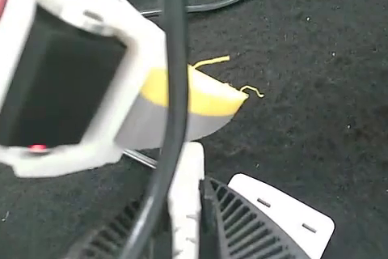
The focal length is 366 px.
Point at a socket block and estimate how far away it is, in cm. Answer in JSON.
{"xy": [299, 222], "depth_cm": 15.6}
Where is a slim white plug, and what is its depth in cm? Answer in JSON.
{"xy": [187, 205], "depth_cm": 11.8}
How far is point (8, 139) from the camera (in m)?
0.09
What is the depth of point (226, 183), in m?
0.18
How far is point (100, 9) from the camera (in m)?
0.08
